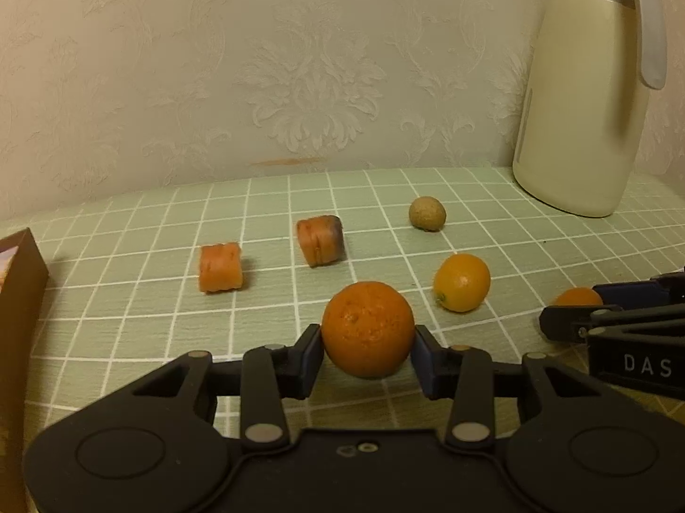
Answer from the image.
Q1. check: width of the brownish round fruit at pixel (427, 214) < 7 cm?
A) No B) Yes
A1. B)

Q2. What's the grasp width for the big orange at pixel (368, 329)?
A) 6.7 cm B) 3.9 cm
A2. B)

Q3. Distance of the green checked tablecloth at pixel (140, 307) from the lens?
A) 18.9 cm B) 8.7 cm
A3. A)

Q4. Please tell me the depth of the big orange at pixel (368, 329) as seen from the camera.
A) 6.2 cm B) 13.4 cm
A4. B)

